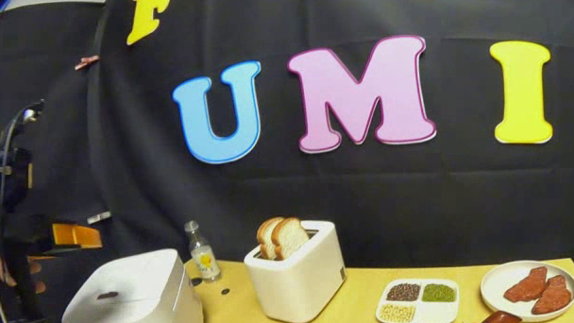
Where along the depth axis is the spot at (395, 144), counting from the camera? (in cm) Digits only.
71.9
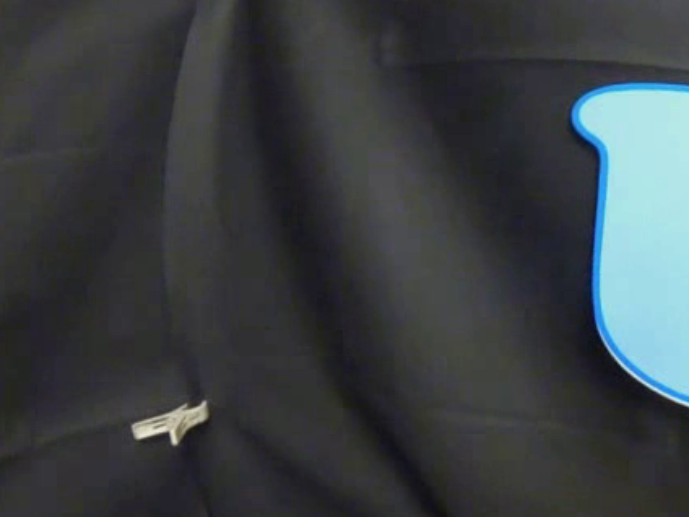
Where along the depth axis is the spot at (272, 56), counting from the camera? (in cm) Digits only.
55.8
